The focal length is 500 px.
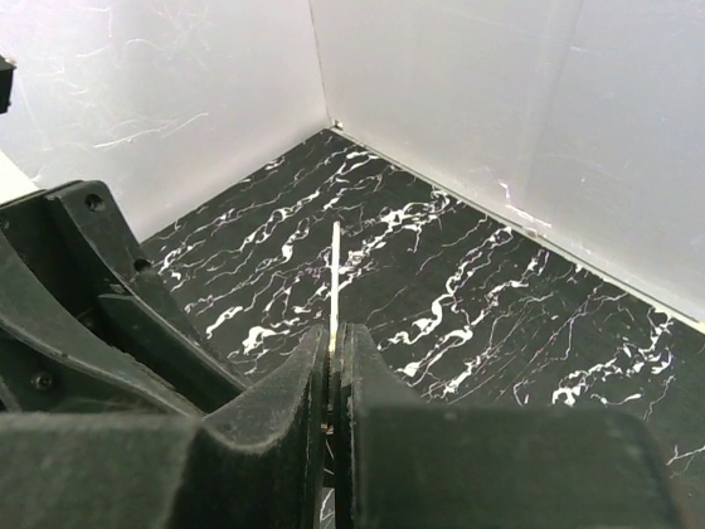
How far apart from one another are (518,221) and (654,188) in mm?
179

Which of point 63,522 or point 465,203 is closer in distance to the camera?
point 63,522

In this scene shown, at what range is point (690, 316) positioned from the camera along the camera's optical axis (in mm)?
550

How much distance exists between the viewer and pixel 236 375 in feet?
0.664

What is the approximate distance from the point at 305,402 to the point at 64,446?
57mm

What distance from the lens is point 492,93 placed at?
61.5cm

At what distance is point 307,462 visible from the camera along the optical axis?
0.091 m

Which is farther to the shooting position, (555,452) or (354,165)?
(354,165)

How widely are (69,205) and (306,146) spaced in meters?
0.665

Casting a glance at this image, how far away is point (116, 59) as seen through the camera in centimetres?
60.5

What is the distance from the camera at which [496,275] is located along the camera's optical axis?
0.618 meters

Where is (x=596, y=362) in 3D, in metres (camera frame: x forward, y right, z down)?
(0.526, 0.264, 0.106)

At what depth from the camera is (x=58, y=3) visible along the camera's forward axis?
53.8 centimetres

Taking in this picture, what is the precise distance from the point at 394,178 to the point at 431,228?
0.401 ft

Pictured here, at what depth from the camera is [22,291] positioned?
17.4 centimetres

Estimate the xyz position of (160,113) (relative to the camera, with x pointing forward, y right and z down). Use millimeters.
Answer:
(677, -260, -203)

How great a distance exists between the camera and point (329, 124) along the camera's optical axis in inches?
34.53

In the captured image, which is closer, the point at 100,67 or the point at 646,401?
the point at 646,401

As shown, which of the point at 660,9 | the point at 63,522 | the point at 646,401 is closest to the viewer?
the point at 63,522

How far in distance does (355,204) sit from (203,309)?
0.858ft

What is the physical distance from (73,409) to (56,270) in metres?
0.057

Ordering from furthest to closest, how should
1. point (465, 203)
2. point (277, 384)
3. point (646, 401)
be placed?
1. point (465, 203)
2. point (646, 401)
3. point (277, 384)

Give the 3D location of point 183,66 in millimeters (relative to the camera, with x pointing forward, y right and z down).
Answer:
(667, -225, -264)
